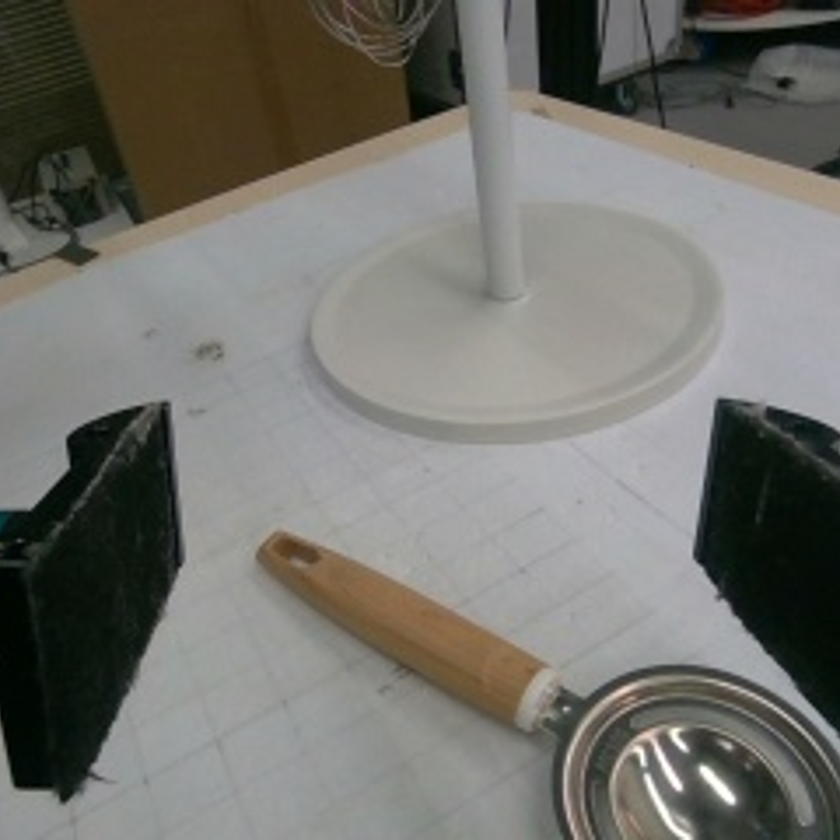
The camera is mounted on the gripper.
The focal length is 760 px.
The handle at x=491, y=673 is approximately 2.1cm in width.
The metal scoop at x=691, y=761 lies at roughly 19.8cm from the camera.
